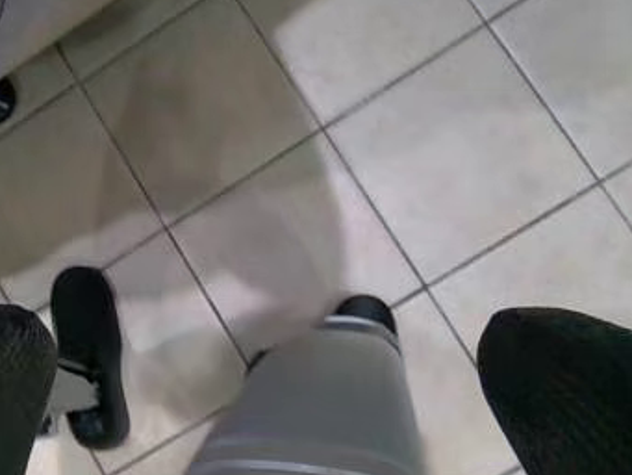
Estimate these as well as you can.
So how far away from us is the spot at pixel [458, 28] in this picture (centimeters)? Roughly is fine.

73 centimeters.

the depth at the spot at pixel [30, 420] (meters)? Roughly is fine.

0.09 meters.

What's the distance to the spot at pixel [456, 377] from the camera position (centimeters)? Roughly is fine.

70 centimeters.

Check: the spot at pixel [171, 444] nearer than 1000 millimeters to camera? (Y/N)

Y.

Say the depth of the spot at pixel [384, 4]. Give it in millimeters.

735 millimeters.

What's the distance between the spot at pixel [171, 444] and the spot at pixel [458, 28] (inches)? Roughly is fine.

19 inches.

